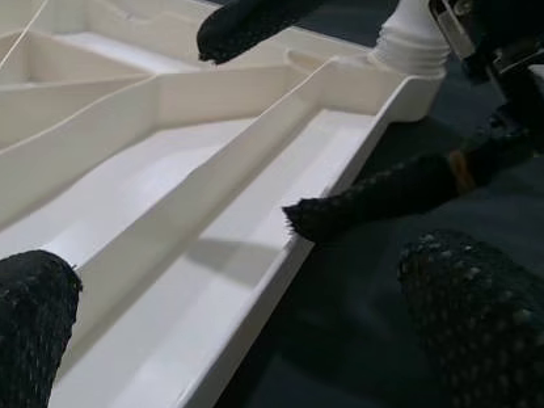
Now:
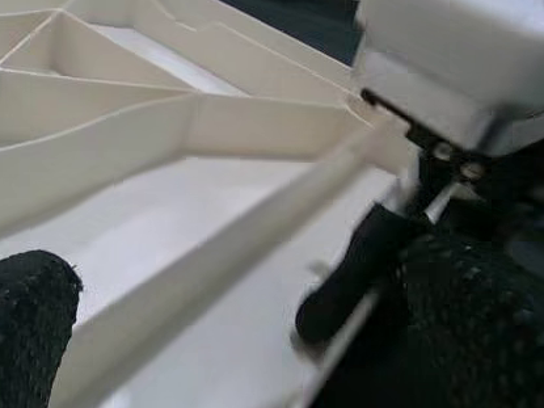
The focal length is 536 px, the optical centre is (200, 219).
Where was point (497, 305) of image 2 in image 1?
on the gripper
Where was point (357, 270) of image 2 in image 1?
moved
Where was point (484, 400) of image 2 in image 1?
on the gripper
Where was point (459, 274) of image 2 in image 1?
on the gripper
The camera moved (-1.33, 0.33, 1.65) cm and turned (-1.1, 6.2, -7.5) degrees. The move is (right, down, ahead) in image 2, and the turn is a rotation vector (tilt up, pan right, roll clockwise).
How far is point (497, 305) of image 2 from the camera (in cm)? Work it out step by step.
Same point in image 1: it moves with the camera, so can't triangulate
Depth by eye ≈ 7.3 cm
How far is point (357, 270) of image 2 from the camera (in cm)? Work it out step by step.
Same point in image 1: it moved, so can't triangulate
Depth by eye ≈ 18.8 cm
